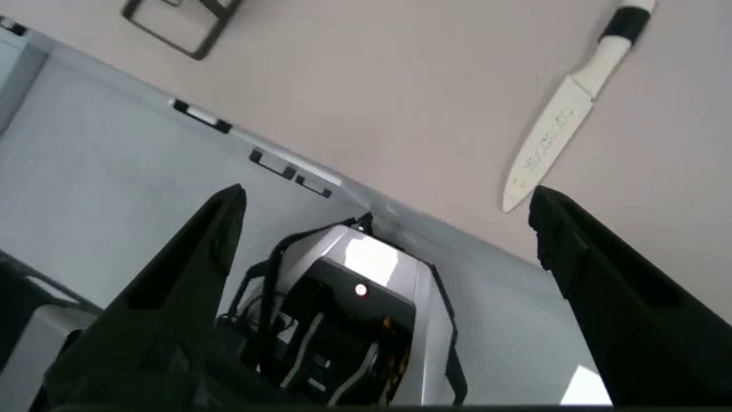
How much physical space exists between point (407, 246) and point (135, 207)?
3.078ft

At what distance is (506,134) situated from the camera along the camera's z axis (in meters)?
0.287

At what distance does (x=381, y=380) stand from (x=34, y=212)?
144.4 centimetres

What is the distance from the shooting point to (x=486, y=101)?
293 mm

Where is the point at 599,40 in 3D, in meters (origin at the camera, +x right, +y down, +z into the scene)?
(0.173, -0.122, 0.276)

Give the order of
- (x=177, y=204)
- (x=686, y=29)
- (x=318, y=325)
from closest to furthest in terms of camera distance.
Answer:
(x=686, y=29) < (x=318, y=325) < (x=177, y=204)

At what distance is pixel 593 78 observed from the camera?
10.57 inches

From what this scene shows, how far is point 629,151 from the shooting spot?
26.7 cm

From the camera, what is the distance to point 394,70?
1.029ft

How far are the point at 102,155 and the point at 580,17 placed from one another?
4.841 feet

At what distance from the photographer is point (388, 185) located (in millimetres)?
304

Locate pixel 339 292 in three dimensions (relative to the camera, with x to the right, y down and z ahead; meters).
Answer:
(-0.062, 0.208, 0.902)

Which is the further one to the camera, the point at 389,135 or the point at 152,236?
the point at 152,236

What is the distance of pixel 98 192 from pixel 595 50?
1513mm

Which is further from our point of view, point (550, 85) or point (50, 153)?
point (50, 153)

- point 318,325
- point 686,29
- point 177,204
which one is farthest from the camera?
point 177,204

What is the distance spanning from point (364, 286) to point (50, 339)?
1.989 feet

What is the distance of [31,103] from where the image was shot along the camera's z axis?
4.532 feet

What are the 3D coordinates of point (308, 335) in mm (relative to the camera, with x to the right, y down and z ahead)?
(-137, 314, 907)

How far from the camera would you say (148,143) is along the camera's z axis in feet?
4.076

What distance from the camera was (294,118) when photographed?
1.079 feet

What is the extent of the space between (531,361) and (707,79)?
88.2 cm
